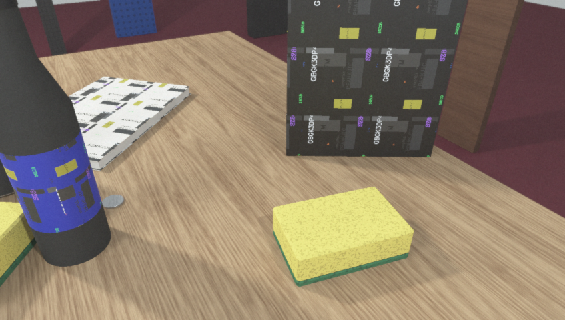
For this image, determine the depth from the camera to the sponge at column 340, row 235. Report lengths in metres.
0.347 m
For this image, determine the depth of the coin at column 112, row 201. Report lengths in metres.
0.435 m
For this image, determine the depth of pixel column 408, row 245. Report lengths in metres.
0.360 m
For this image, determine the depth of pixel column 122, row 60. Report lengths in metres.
0.831 m
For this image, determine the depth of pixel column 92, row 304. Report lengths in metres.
0.326 m
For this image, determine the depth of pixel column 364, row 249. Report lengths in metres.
0.342 m
